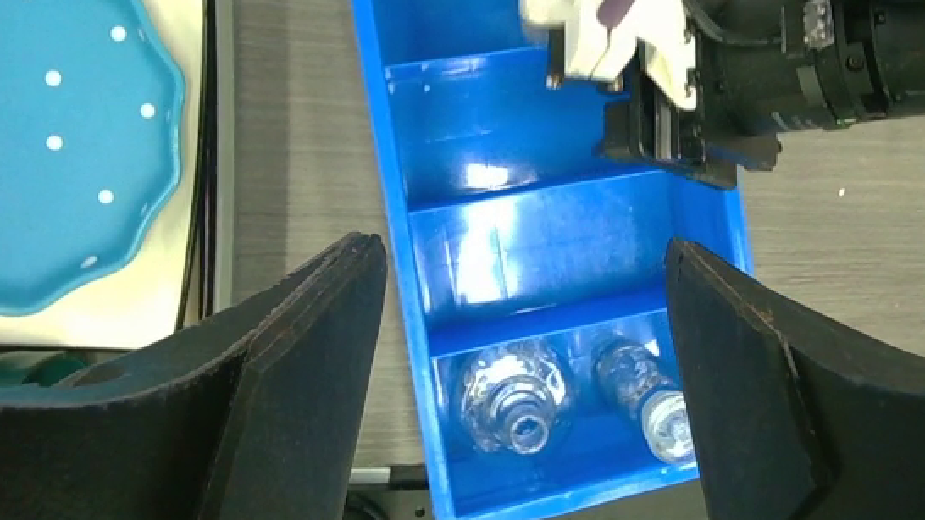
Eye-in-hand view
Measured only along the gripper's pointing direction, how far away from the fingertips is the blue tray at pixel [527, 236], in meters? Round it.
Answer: 0.16
